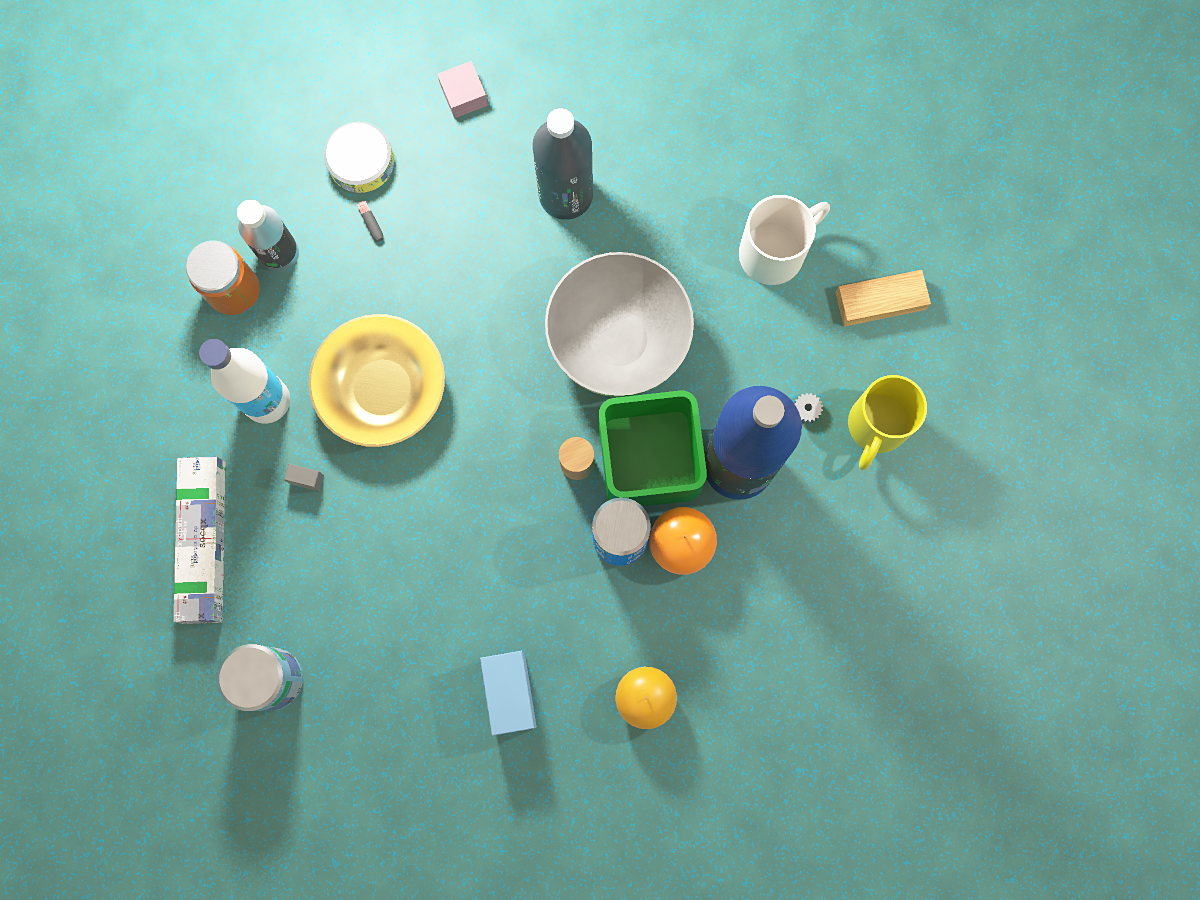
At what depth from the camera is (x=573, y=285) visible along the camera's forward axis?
165.5 centimetres

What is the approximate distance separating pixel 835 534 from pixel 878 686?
0.188 m

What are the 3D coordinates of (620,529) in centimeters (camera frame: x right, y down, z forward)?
(2.3, 9.0, 151.9)

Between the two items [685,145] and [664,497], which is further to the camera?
[685,145]

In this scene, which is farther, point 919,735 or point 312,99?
point 312,99

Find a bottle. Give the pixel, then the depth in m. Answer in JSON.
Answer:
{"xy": [245, 381], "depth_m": 1.514}

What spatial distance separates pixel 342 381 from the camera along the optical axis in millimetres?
1670

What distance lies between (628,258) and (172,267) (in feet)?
1.906

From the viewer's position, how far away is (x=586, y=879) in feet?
5.137

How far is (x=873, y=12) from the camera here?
176.8cm

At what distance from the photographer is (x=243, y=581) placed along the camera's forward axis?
1.631 metres

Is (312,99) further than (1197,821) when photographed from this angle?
Yes

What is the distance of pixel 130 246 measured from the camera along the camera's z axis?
5.614 feet

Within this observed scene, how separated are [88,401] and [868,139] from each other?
41.03 inches

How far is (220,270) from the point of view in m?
1.599

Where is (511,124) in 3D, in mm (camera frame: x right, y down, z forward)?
(-115, -421, 1740)

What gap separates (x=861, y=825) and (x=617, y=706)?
0.320 meters

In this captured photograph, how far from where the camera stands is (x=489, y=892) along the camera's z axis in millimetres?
1563
